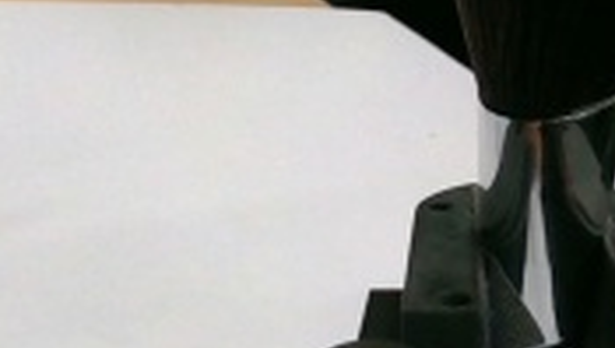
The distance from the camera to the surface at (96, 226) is thirty centimetres.
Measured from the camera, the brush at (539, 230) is eight centimetres away.
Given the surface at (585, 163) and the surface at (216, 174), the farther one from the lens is the surface at (216, 174).
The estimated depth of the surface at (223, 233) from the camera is thirty-two centimetres.
